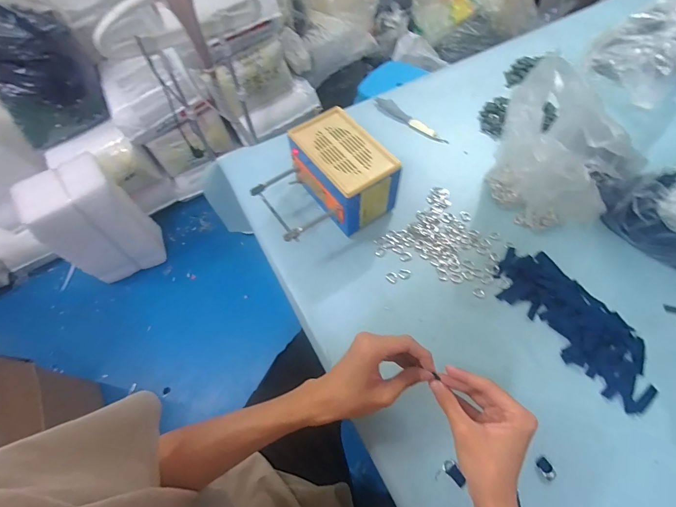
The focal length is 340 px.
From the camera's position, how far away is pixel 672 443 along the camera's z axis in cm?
43.2

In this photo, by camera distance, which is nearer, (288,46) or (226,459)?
(226,459)

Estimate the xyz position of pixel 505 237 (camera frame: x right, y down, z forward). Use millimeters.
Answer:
(294, -28, 589)

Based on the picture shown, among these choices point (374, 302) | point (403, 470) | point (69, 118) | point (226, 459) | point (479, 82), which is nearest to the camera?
point (226, 459)

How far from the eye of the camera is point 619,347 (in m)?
0.484

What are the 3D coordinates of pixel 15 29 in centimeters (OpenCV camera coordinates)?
(-105.3, -73.3, 107.8)

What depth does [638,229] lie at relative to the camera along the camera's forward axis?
52.6 centimetres

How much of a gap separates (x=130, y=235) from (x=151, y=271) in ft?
0.735

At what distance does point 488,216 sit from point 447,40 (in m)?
1.615

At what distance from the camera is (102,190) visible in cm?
110.0

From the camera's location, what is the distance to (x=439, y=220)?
0.617 meters

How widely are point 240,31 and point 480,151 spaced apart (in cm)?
99.3

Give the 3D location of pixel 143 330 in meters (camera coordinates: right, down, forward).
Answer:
(-0.772, 0.306, 1.341)

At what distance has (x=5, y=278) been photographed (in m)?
1.459

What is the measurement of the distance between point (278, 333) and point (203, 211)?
755mm

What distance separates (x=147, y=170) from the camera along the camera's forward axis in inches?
56.46

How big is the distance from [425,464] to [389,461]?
0.045m

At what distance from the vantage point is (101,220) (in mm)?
1170

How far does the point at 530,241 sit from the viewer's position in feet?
1.917

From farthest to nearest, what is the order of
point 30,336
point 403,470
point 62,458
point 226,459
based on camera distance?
point 30,336
point 403,470
point 226,459
point 62,458

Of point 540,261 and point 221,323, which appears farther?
point 221,323

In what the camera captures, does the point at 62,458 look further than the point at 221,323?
No

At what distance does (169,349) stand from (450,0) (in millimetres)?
2196
